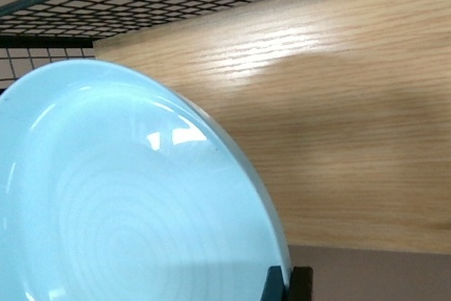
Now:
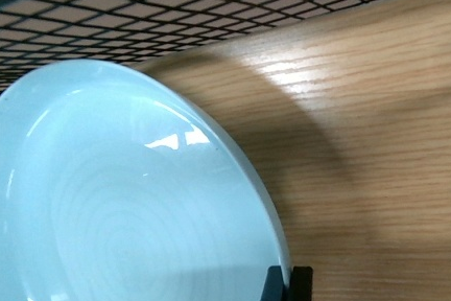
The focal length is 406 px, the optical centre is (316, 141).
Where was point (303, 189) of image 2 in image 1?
[345, 111]
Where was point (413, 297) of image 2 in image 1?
[427, 192]
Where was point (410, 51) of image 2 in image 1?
[434, 3]
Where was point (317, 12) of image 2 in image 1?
out of view
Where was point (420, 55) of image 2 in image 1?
[441, 6]
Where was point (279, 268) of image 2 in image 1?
on the gripper
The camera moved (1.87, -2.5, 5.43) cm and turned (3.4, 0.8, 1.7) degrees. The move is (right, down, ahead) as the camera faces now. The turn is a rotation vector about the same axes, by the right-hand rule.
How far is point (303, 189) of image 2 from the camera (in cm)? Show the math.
Match in image 1: (345, 111)
Lens distortion: small
Without the rotation = (345, 111) rotated by (-3.4, -0.8, -1.7) degrees = (339, 134)
Shift in y = 134 − 189 = -55 px
Pixels from centre = 134 − 141 = -7 px
Depth = (focal length × move down − pixels from centre × move ahead) ÷ shift = (406 × (-2.5) − (-7) × 5.43) ÷ (-55) = (-1015 − (-38.01)) ÷ (-55) = -976.99 ÷ (-55) = 17.8 cm
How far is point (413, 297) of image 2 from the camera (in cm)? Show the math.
Match in image 1: (427, 192)
Lens distortion: small
Without the rotation = (427, 192) rotated by (-3.4, -0.8, -1.7) degrees = (424, 213)
Shift in y = 213 − 297 = -84 px
Pixels from centre = 213 − 141 = 72 px
Depth = (focal length × move down − pixels from centre × move ahead) ÷ shift = (406 × (-2.5) − 72 × 5.43) ÷ (-84) = (-1015 − 390.96) ÷ (-84) = -1405.96 ÷ (-84) = 16.7 cm
